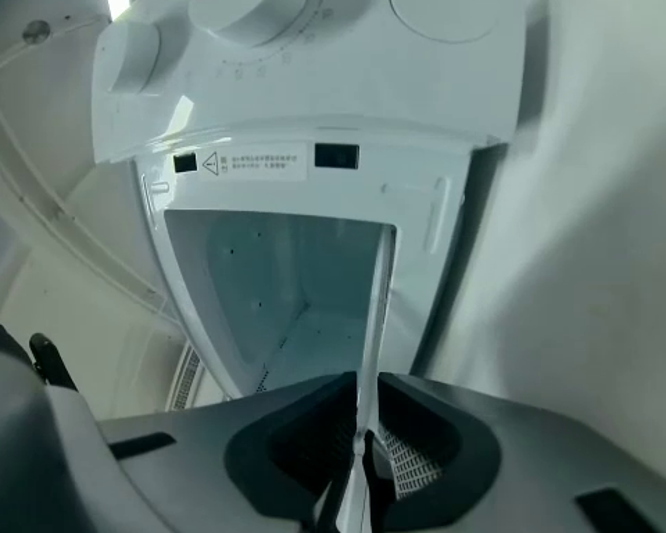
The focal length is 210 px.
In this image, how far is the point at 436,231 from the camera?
0.320 feet

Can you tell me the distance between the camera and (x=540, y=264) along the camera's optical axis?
5.2cm

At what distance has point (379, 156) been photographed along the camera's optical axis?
89 millimetres

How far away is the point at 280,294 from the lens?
0.402 metres

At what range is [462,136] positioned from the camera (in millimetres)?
58

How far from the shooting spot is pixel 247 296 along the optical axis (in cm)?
30.3

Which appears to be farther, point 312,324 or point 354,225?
point 312,324

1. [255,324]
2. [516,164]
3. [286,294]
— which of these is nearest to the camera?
[516,164]

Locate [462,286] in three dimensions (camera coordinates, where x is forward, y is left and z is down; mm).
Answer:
(117, -82, 12)

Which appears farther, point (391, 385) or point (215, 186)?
point (215, 186)

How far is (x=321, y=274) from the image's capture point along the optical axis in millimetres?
431

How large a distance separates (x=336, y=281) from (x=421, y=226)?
336 millimetres

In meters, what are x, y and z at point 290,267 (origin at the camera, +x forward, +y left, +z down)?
(0.417, 0.084, 0.001)

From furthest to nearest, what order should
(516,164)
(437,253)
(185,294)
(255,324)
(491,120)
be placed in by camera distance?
1. (255,324)
2. (185,294)
3. (437,253)
4. (516,164)
5. (491,120)

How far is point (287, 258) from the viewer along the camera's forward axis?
0.405 metres

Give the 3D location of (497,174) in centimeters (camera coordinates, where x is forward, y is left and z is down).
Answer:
(8.4, -8.3, -5.0)

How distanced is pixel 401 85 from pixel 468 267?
105mm

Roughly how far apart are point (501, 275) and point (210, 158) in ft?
0.546

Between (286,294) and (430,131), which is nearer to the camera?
(430,131)

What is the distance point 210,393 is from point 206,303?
3.082m

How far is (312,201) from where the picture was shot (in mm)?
108

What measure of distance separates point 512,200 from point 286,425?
0.129 m

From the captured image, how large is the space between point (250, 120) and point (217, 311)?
0.199 metres
